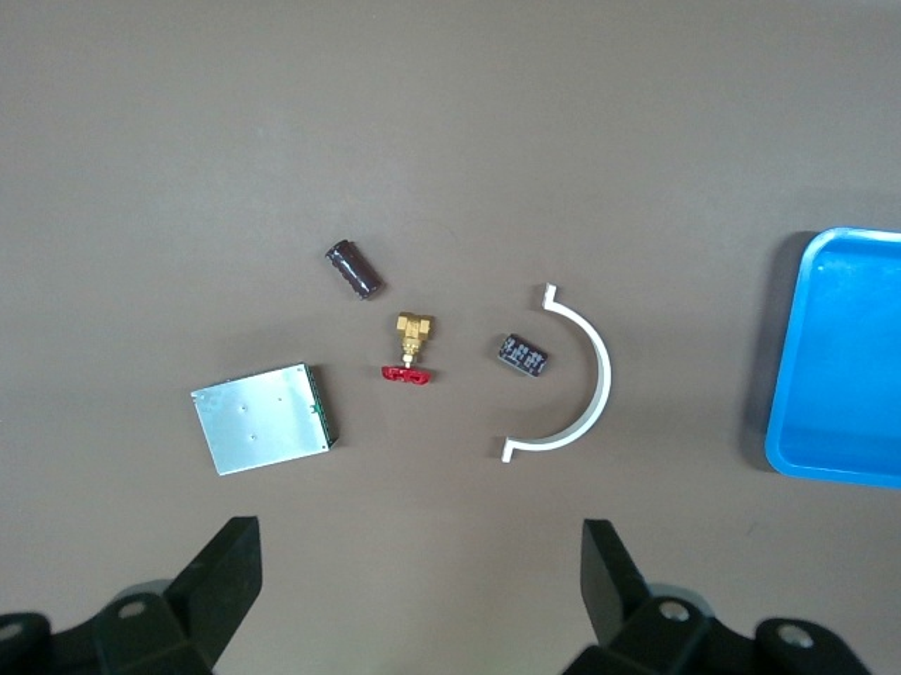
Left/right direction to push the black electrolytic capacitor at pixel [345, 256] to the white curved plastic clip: right.
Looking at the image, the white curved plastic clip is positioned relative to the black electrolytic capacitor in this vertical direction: down.
